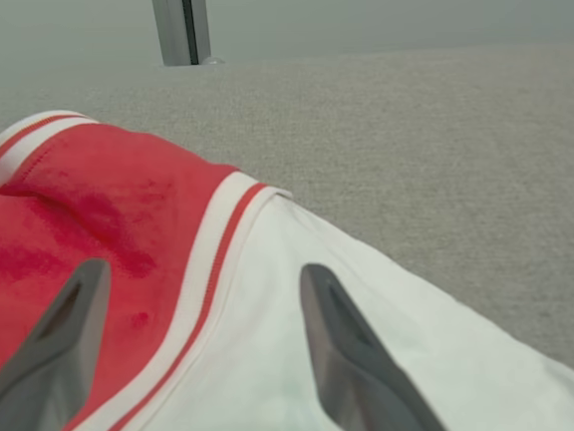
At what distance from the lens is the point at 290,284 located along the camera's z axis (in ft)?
0.484

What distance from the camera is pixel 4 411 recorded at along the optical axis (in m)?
0.063

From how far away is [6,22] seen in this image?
1.958ft

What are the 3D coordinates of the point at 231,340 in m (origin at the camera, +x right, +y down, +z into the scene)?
(-0.016, 0.036, 0.137)

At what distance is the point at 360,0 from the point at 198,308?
563 mm

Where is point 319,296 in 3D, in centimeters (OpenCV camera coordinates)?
(0.6, 1.6, 9.8)

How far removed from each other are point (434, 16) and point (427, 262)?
0.531 metres

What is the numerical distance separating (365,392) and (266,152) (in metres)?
0.177

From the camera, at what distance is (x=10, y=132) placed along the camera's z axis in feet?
0.600

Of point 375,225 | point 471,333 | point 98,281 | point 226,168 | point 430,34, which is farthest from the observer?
point 430,34

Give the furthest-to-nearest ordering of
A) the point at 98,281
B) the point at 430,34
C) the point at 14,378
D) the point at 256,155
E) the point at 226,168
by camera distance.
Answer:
the point at 430,34 > the point at 256,155 > the point at 226,168 > the point at 98,281 > the point at 14,378

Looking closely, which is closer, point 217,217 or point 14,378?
point 14,378

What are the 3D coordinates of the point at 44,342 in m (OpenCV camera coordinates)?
(-0.041, 0.021, 0.076)

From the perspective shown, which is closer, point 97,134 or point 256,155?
point 97,134

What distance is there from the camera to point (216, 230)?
15.7 centimetres

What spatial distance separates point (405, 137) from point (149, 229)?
0.143 m

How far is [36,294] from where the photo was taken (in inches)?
6.40

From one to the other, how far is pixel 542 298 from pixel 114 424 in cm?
14.2

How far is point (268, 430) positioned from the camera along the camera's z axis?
0.395 ft

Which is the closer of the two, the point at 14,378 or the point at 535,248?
the point at 14,378

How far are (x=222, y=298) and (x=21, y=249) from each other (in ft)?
0.277

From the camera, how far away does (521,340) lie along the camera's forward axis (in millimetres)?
160

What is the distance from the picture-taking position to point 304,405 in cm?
12.6
